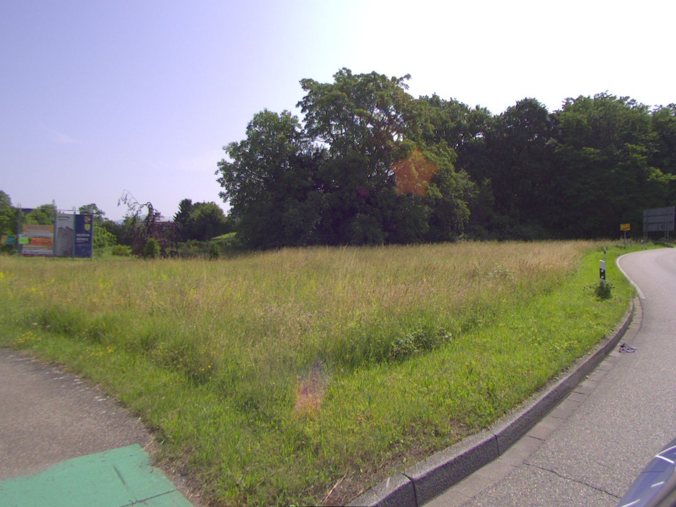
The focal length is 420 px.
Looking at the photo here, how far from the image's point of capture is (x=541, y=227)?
6041 centimetres

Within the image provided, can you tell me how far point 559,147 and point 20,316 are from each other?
69653 mm

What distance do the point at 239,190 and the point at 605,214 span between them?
2011 inches

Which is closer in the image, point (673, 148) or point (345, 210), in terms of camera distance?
point (345, 210)

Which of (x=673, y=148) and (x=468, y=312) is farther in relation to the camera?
(x=673, y=148)

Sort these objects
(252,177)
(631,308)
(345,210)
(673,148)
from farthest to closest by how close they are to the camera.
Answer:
(673,148)
(252,177)
(345,210)
(631,308)

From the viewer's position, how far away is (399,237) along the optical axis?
140ft

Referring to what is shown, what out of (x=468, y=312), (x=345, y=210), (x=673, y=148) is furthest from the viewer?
(x=673, y=148)

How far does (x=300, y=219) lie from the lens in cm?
4067

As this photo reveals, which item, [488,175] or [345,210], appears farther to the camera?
[488,175]

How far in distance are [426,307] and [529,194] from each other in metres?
68.0

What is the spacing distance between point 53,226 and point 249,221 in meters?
18.2

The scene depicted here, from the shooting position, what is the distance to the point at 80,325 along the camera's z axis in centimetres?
662

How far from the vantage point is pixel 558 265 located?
1356cm

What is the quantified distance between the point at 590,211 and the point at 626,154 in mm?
9831

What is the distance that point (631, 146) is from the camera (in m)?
59.5

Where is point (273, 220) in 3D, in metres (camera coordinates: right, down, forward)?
(-7.22, -3.49, 46.40)

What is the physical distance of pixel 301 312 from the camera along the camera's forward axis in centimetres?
670

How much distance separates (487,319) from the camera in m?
7.61

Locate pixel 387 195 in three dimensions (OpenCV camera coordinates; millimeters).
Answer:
(4854, -5516, 41713)

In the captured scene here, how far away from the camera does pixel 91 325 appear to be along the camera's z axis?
606cm

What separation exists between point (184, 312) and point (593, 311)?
25.3 ft

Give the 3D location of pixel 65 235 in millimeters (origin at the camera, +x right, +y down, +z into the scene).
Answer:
(-23635, -1553, 35966)
